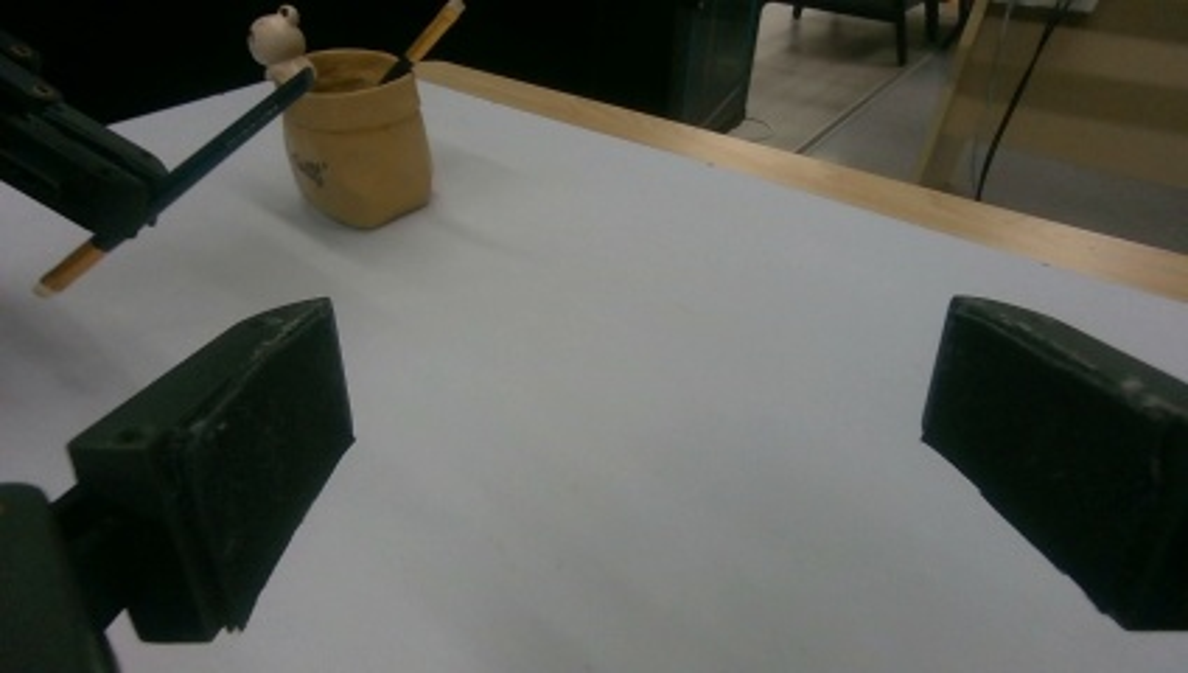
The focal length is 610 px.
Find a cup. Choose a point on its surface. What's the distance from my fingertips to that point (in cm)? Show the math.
Where the fingertips would meet: at (641, 371), depth ~ 11.2 cm
Cup: at (357, 133), depth ~ 31.0 cm
Forward = object depth - fingertip depth = 31.0 - 11.2 = 19.8 cm
Right of the fingertips ~ -12.9 cm
Down from the fingertips ~ -11.0 cm
Distance = sqrt(forward**2 + right**2 + down**2) = sqrt(19.8**2 + (-12.9)**2 + (-11.0)**2) = 26.1 cm
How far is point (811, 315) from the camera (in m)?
0.288
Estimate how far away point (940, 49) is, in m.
3.118
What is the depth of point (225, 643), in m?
0.172
